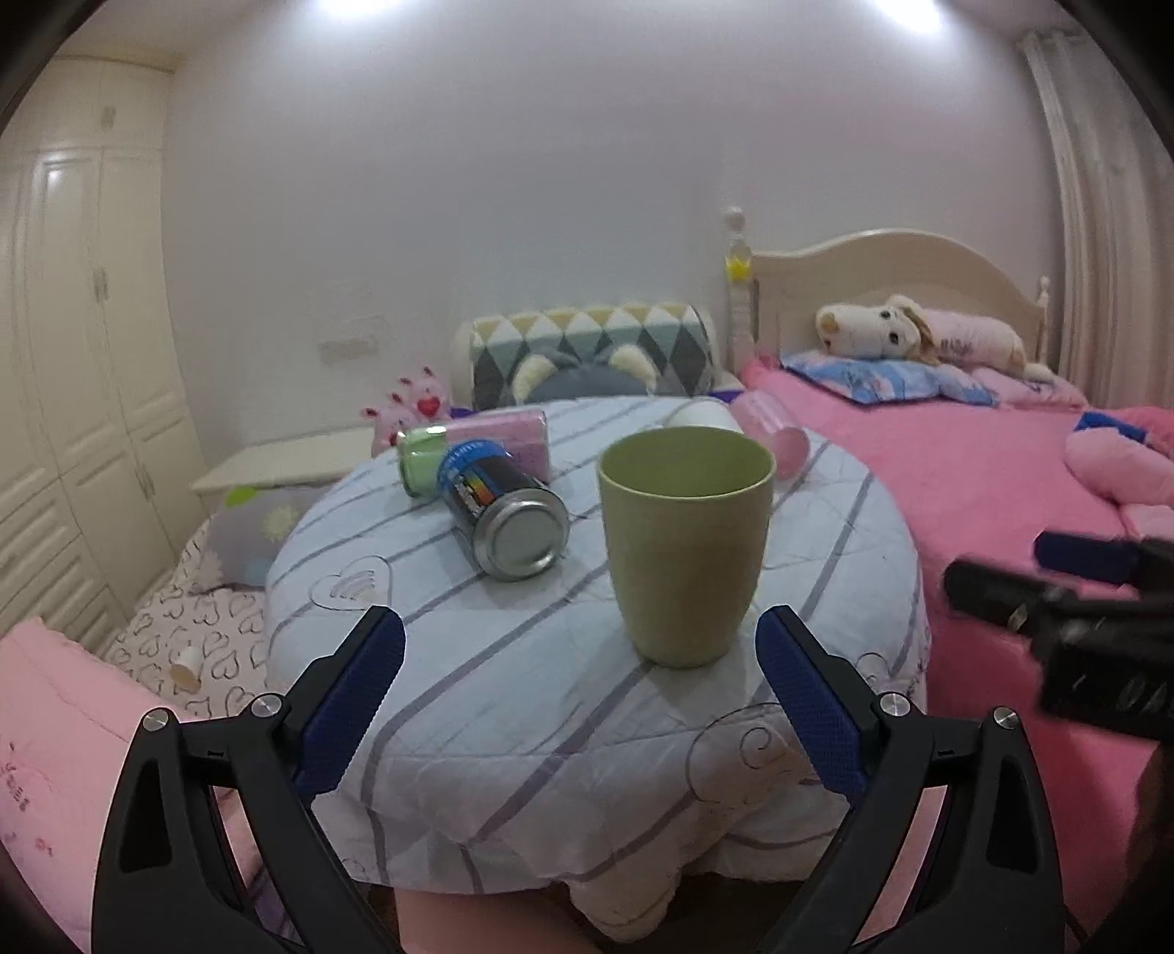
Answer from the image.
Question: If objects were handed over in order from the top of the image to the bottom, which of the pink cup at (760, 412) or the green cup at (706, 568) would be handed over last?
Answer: the green cup

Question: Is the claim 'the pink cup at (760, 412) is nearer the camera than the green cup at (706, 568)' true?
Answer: no

